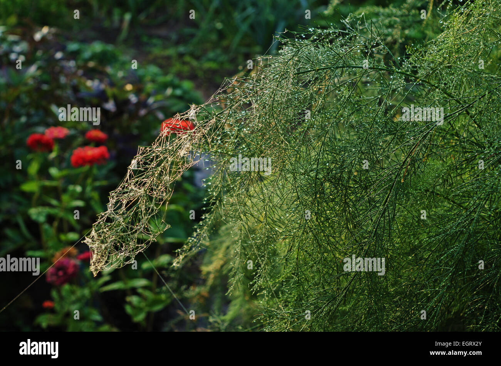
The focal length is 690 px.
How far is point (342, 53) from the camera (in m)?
0.80
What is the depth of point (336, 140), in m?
0.81
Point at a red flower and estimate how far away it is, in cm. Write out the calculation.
Location: (89, 155)
Opposite edges: (70, 158), (108, 153)
Size in the image = √((108 − 70)² + (158 − 153)²) = 38 px
Physical size ≈ 7.0 cm
Depth = focal length × physical size / size in the image = 690 × 7.0 / 38 = 127.1 cm
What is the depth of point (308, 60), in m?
0.80
